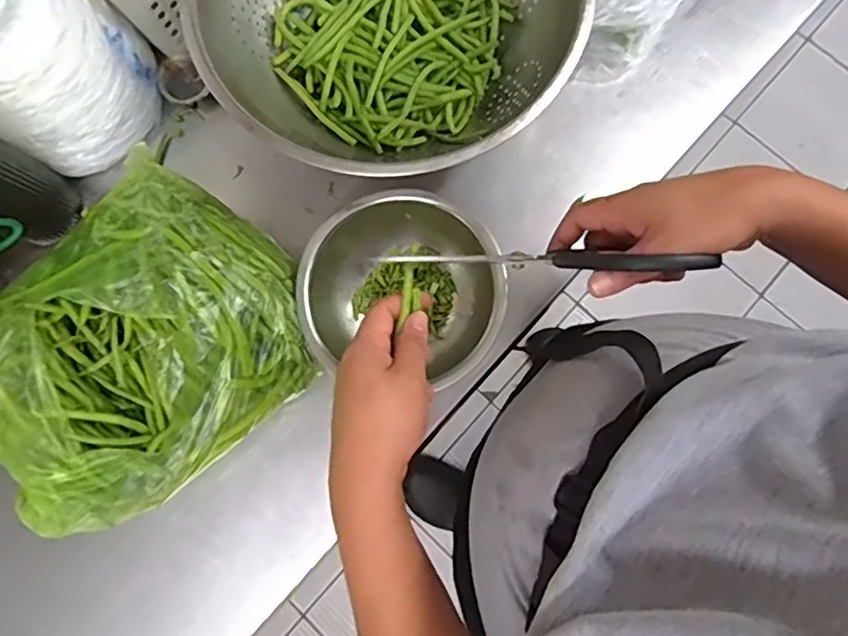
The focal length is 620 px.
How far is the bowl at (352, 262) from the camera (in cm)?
54.4
